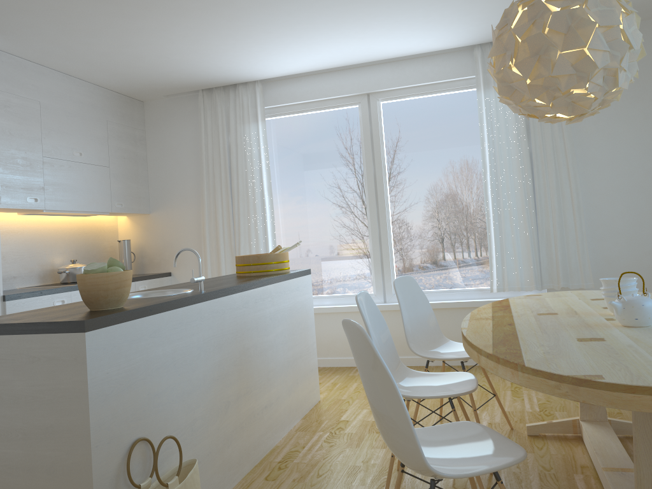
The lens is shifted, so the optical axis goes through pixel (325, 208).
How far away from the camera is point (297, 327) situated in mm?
3761

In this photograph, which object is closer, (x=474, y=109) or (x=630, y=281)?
(x=630, y=281)

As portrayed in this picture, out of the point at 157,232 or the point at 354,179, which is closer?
the point at 354,179

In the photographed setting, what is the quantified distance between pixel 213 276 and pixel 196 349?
296 centimetres

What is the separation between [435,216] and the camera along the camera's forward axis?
5000 mm

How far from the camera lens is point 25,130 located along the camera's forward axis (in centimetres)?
425

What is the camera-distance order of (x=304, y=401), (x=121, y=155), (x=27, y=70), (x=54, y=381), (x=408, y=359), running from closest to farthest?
(x=54, y=381) < (x=304, y=401) < (x=27, y=70) < (x=408, y=359) < (x=121, y=155)

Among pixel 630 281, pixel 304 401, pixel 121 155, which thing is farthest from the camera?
pixel 121 155

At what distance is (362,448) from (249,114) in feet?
10.8

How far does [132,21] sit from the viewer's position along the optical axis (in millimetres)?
3773

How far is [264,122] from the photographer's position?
537 centimetres

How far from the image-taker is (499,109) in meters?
4.71

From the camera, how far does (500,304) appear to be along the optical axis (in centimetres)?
309

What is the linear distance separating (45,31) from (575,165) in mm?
4077

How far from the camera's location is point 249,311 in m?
3.06

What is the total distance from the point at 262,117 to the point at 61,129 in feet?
5.72

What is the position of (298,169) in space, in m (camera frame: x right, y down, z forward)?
(-0.26, -0.38, 5.38)

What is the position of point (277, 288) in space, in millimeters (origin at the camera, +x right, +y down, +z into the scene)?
(-297, 493, 3484)

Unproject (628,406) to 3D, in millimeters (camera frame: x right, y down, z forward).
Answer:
(771, 504, 1437)

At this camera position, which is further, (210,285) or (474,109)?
(474,109)

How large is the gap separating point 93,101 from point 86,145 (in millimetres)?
431

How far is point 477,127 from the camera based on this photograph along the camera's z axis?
4.92 meters

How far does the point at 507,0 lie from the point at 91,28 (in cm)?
285
